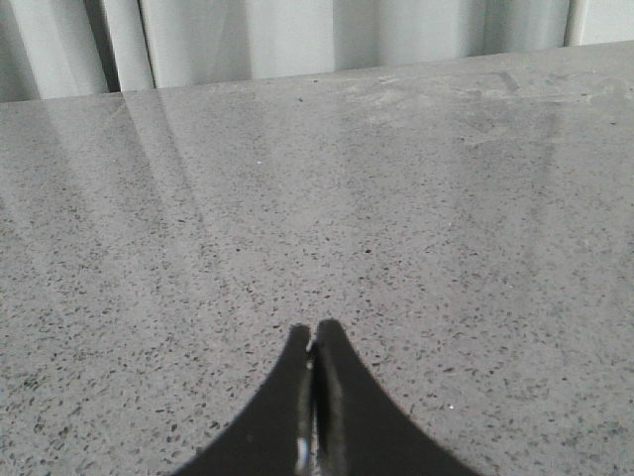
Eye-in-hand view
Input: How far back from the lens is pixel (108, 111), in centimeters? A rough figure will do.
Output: Pixel (108, 111) sits about 55 centimeters away.
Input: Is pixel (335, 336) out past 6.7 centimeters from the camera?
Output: Yep
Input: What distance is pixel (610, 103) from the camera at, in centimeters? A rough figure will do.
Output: Roughly 43 centimeters.
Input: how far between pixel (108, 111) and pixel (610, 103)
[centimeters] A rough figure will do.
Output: I get 50 centimeters.
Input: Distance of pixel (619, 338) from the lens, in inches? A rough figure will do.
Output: I'd estimate 8 inches.
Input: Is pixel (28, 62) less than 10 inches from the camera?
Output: Nope
